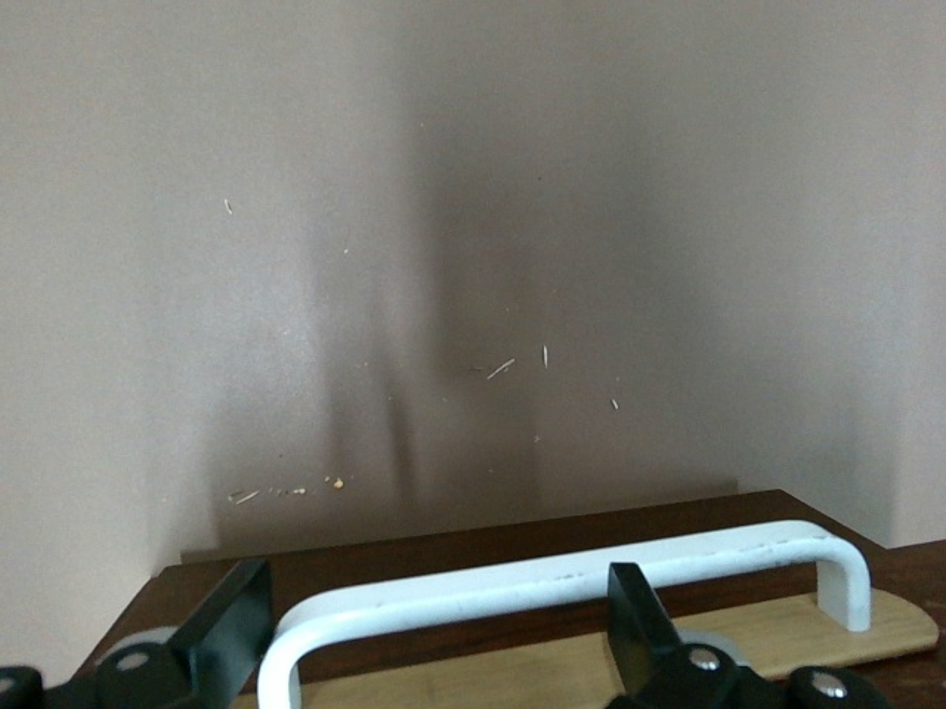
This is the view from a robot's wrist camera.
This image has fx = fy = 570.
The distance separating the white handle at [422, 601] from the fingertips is 0.01 m.
